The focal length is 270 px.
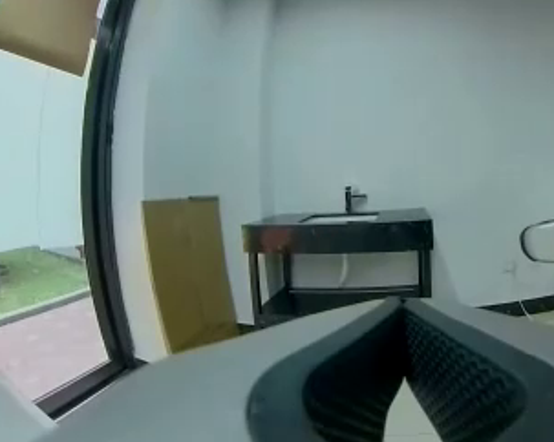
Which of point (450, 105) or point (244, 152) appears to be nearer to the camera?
point (450, 105)

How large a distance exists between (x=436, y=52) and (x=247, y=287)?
217.7 cm

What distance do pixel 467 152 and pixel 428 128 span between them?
12.61 inches

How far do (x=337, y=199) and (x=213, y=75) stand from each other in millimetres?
1278

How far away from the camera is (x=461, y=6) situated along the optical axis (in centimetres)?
130.8

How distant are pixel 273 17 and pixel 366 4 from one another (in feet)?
2.506

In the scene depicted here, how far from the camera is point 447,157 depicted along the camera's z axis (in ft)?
5.101

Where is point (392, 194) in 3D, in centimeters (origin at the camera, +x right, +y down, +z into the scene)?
(76.3, -16.4, 175.8)

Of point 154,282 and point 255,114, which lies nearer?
point 154,282

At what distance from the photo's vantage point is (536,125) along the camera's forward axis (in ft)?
4.014

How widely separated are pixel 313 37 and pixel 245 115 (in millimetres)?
807

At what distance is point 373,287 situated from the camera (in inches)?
72.35

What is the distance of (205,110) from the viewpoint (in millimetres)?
1915

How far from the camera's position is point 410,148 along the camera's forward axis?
1656 millimetres

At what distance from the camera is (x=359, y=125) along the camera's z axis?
5.861ft

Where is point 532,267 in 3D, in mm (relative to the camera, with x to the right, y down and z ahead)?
(1698, 438, 1387)

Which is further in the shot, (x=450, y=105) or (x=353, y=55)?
(x=353, y=55)

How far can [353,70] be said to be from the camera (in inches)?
68.76

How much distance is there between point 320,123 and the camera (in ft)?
6.250

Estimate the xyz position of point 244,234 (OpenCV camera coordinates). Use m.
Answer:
(-0.185, 0.078, 1.668)

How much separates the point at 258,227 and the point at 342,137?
849 mm
